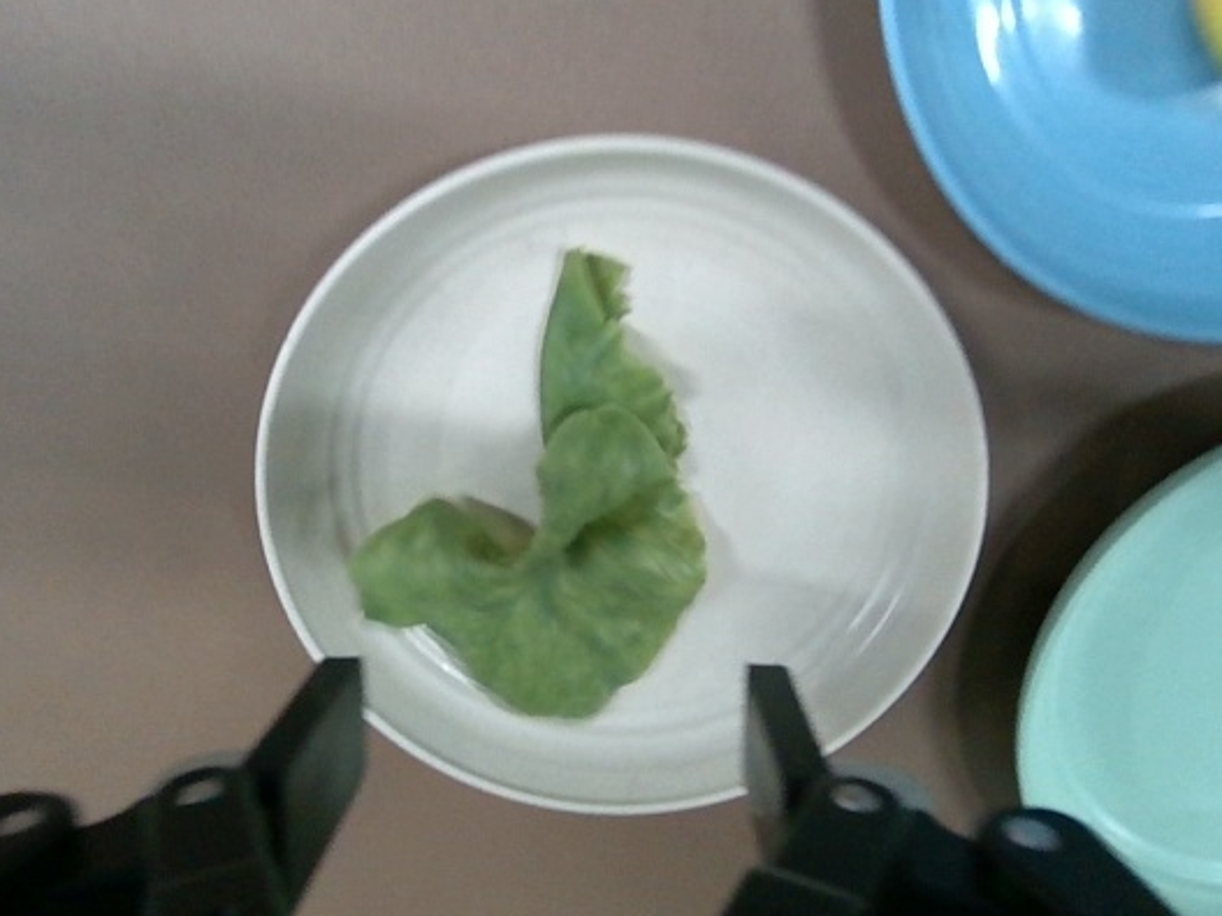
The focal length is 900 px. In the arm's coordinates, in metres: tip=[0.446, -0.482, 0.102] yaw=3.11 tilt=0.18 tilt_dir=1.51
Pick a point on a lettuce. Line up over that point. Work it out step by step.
Lettuce: pixel (553, 532)
Where the gripper would land: (573, 532)
Offset right in the image: about -0.006 m
Offset up in the image: about 0.000 m
Image right, in the arm's axes = (cos(yaw), sin(yaw)) = (cos(3.11), sin(3.11)) = (-1.000, 0.032)
Image up, in the arm's axes = (-sin(yaw), cos(yaw)) = (-0.032, -1.000)
Move = offset right * image right + offset up * image up = -0.006 * (-1.000, 0.032) + 0.000 * (-0.032, -1.000) = (0.006, 0.000) m
Goal = tip + move = (0.446, -0.482) + (0.006, 0.000) = (0.452, -0.482) m
Length of the move = sqrt(0.006^2 + 0.000^2) = 0.006 m
Already lined up (within 0.02 m)? 0.006 < 0.02, so yes
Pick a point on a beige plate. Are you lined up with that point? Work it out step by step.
Beige plate: pixel (859, 402)
Where the gripper would land: (573, 532)
Offset right in the image: about 0.079 m
Offset up in the image: about 0.032 m
Image right, in the arm's axes = (cos(yaw), sin(yaw)) = (cos(3.11), sin(3.11)) = (-1.000, 0.032)
Image up, in the arm's axes = (-sin(yaw), cos(yaw)) = (-0.032, -1.000)
Move = offset right * image right + offset up * image up = 0.079 * (-1.000, 0.032) + 0.032 * (-0.032, -1.000) = (-0.080, -0.029) m
Goal = tip + move = (0.446, -0.482) + (-0.080, -0.029) = (0.366, -0.511) m
Length of the move = sqrt((-0.080)^2 + (-0.029)^2) = 0.085 m
Lined up (within 0.02 m)? 0.085 >= 0.02, so no
